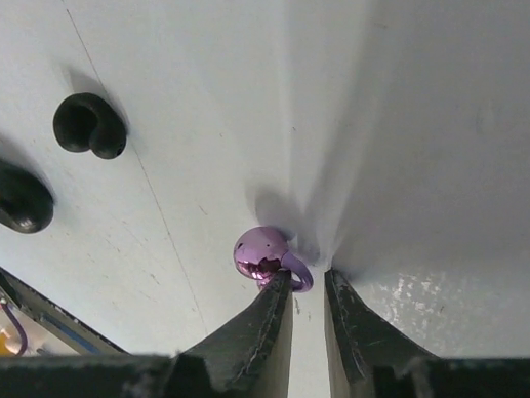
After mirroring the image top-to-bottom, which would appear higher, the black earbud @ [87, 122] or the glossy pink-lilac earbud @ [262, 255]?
the glossy pink-lilac earbud
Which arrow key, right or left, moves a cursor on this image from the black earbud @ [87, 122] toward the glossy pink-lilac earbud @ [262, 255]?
right
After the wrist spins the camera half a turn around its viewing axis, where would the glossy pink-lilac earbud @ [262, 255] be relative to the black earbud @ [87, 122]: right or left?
left
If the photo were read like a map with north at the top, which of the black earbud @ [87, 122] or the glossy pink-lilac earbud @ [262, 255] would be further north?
the black earbud
